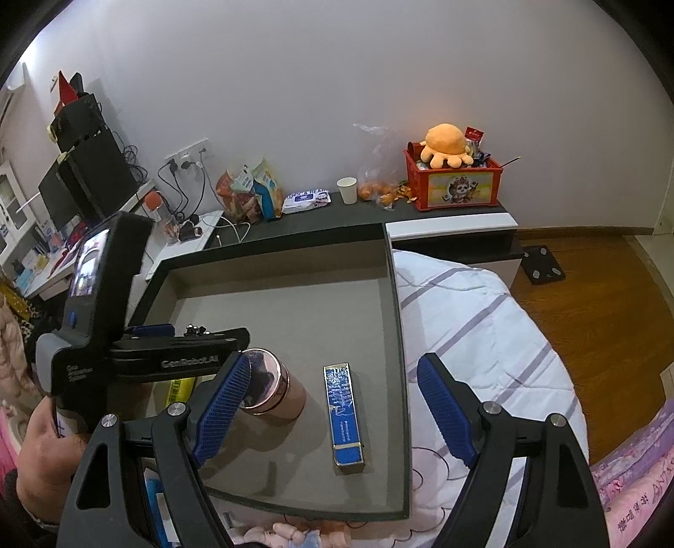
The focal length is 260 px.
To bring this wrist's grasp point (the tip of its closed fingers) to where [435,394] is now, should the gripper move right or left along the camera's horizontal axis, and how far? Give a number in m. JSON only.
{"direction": "right", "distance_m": 0.039}

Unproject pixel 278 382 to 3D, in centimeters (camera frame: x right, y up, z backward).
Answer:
(-3.4, -5.9, -15.5)

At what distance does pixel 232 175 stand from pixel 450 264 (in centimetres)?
102.1

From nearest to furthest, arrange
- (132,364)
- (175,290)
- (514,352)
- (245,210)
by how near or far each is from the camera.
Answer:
(132,364) → (514,352) → (175,290) → (245,210)

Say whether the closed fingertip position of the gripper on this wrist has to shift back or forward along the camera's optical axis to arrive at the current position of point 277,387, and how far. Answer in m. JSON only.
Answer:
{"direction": "forward", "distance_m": 0.024}

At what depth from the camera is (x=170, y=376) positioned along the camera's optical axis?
0.119 m

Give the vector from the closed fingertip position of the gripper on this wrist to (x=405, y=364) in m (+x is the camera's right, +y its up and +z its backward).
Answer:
(0.042, -0.008, -0.016)

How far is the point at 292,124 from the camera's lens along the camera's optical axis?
2.740 ft

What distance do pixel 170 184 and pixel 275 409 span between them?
4.039 feet

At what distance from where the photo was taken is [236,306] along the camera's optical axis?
0.924ft

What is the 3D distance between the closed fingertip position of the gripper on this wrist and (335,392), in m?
0.065

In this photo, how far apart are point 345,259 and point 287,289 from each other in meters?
0.071

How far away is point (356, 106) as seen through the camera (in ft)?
2.543

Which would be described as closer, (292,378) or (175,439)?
(175,439)

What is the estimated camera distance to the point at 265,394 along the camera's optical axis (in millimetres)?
152

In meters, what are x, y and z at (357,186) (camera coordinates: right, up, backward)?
(0.094, 0.391, -0.937)

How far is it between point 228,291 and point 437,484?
29.1cm

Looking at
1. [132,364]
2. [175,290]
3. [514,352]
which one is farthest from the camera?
[175,290]

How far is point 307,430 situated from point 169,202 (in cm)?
128.2

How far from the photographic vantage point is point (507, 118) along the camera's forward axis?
715 millimetres

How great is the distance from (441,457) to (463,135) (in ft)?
3.040

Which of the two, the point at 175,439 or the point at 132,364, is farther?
the point at 132,364

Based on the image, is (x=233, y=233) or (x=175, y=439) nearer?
(x=175, y=439)

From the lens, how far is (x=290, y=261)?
274 millimetres

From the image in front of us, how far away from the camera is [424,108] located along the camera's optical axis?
2.478 ft

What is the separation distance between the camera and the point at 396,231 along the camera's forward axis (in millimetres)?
809

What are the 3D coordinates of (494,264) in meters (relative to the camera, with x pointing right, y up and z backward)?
(0.599, 0.091, -0.827)
